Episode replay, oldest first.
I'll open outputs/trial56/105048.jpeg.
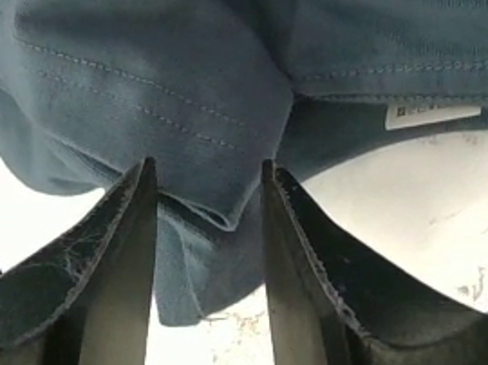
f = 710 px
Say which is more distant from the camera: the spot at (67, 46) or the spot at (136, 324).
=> I'd go with the spot at (67, 46).
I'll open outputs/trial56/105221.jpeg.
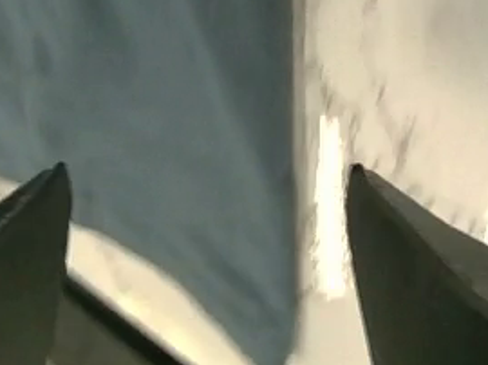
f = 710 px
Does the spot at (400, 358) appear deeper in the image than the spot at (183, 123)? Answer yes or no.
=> No.
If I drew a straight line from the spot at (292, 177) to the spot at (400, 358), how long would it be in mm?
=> Just about 121 mm.
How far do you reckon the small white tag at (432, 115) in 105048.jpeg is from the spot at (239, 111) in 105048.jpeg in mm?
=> 46 mm or so.
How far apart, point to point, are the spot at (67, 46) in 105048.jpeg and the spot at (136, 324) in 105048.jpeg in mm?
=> Straight line: 77 mm.
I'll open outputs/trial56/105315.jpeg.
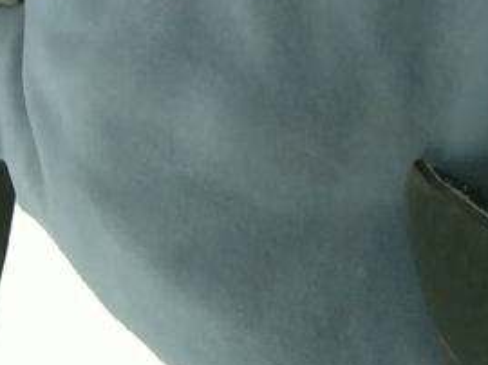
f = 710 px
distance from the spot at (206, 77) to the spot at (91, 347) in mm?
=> About 177 mm, straight-line.
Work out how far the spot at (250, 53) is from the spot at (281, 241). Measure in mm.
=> ~45 mm
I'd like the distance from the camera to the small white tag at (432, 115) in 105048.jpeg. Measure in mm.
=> Maybe 170 mm.
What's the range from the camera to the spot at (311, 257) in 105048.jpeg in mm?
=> 97 mm or so.
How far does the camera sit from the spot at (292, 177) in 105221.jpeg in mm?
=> Somewhere near 234 mm.
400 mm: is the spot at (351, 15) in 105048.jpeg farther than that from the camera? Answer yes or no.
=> No.
